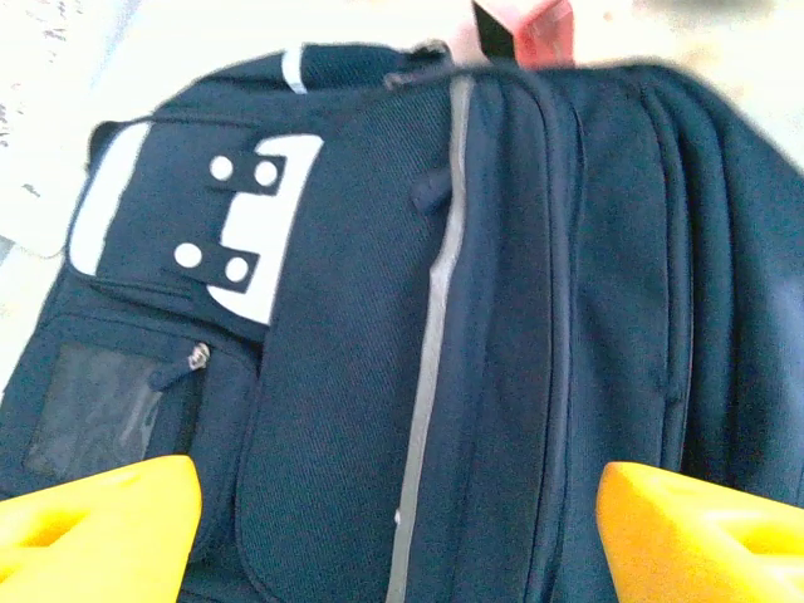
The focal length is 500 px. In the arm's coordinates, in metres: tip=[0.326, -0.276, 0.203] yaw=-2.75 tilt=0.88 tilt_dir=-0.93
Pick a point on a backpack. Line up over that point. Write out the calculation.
Backpack: at (297, 327)
Going straight down, the gripper lands at: (473, 497)
Offset right in the picture ≈ -0.087 m
Offset up in the picture ≈ 0.080 m
Picture right, in the arm's axes = (cos(yaw), sin(yaw)) = (cos(-2.75), sin(-2.75)) = (-0.924, -0.382)
Picture up, in the arm's axes = (-sin(yaw), cos(yaw)) = (0.382, -0.924)
Move = offset right × picture right + offset up × picture up = -0.087 × (-0.924, -0.382) + 0.080 × (0.382, -0.924) = (0.111, -0.041) m
Target = tip + move = (0.326, -0.276) + (0.111, -0.041) = (0.437, -0.317) m
Distance to move = √(0.111² + (-0.041)²) = 0.118 m
Lined up before moving (within 0.02 m)? 0.118 ≥ 0.02, so no
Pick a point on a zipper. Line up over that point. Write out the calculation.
Zipper: at (166, 376)
Going straight down, the gripper lands at: (473, 497)
Offset right in the picture ≈ -0.178 m
Offset up in the picture ≈ 0.065 m
Picture right, in the arm's axes = (cos(yaw), sin(yaw)) = (cos(-2.75), sin(-2.75)) = (-0.924, -0.382)
Picture up, in the arm's axes = (-sin(yaw), cos(yaw)) = (0.382, -0.924)
Move = offset right × picture right + offset up × picture up = -0.178 × (-0.924, -0.382) + 0.065 × (0.382, -0.924) = (0.189, 0.008) m
Target = tip + move = (0.326, -0.276) + (0.189, 0.008) = (0.515, -0.268) m
Distance to move = √(0.189² + 0.008²) = 0.189 m
Lined up before moving (within 0.02 m)? 0.189 ≥ 0.02, so no
